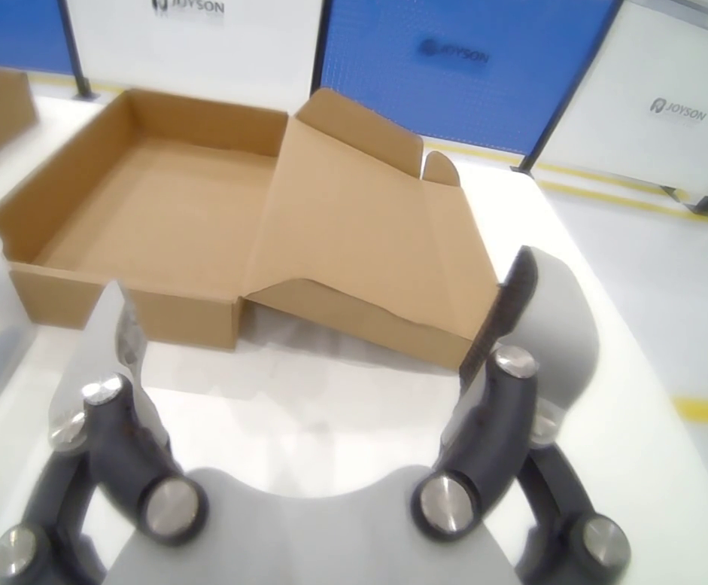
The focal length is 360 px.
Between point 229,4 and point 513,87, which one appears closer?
point 229,4

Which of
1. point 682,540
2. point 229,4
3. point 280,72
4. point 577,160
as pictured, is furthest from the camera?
point 577,160

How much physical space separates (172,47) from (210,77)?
0.257 metres

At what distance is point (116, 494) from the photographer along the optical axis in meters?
0.064

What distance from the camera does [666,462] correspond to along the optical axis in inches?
12.70

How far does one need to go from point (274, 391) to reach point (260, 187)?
0.268m

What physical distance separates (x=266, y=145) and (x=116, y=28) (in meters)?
2.257

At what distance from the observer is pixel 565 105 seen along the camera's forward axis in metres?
2.250

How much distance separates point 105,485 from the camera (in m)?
0.065

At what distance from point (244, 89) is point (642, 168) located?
2823mm

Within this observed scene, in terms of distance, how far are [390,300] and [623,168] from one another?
3.116 metres

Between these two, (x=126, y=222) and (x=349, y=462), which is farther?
(x=126, y=222)

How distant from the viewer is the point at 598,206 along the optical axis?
247.7 centimetres

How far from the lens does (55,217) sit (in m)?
0.324

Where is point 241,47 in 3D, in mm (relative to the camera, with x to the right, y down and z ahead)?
(-652, -1413, 1925)

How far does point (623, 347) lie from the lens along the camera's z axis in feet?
1.316

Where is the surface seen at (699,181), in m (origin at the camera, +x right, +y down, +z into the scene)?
(2.571, -0.814, 2.701)

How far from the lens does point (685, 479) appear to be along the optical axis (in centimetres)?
31.5

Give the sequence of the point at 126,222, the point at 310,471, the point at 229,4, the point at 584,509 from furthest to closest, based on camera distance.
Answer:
1. the point at 229,4
2. the point at 126,222
3. the point at 310,471
4. the point at 584,509

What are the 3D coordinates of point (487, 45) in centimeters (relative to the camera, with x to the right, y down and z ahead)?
(75.7, -139.0, 197.4)

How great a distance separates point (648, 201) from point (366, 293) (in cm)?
328.4

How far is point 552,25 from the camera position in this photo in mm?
1912

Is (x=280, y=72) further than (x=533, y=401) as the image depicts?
Yes
